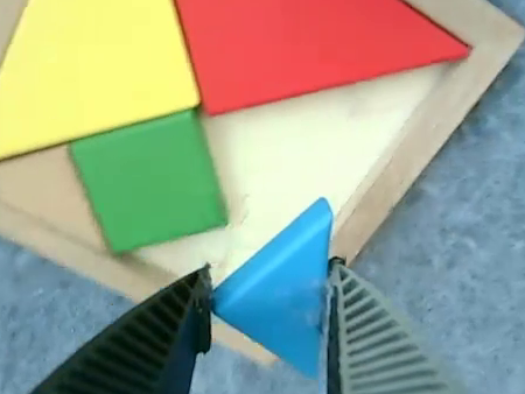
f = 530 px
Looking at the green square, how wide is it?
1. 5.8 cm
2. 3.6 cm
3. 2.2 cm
2
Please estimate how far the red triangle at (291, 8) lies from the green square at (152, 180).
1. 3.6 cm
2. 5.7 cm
2
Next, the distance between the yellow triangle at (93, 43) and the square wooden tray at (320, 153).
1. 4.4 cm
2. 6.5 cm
2
